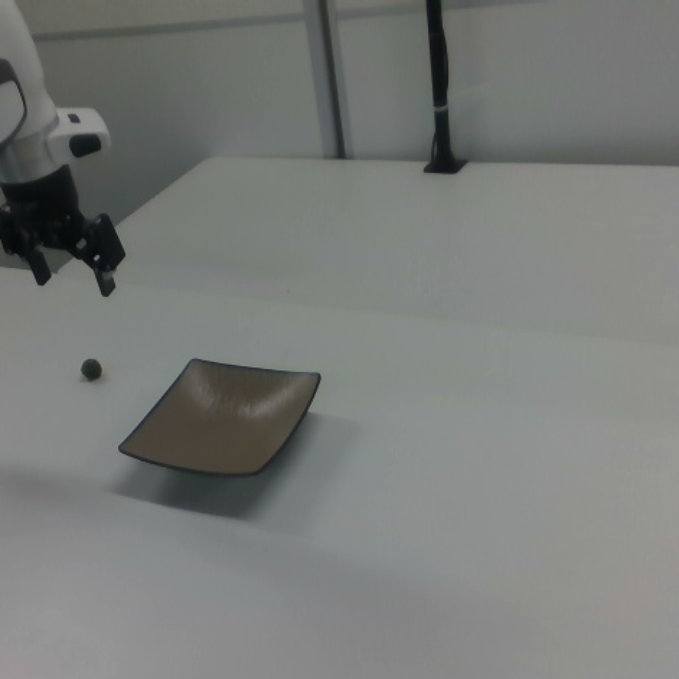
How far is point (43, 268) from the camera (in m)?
1.053
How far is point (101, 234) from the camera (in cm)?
95.5
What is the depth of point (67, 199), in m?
0.942
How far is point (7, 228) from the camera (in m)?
1.004
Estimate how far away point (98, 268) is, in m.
0.988
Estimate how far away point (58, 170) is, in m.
0.932
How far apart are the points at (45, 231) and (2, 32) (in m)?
0.236
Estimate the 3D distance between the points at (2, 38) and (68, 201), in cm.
18.9
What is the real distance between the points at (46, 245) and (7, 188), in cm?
9.6
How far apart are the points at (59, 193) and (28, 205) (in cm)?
3.5
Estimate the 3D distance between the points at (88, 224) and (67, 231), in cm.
3.0
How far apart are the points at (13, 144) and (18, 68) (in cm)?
7.6
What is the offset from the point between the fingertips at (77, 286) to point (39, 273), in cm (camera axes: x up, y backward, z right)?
1.6, -0.2, -4.5
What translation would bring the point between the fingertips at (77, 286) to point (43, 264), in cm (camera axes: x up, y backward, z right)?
2.6, -0.7, -4.1
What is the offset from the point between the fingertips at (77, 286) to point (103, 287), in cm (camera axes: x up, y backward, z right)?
-0.4, 3.5, 3.7
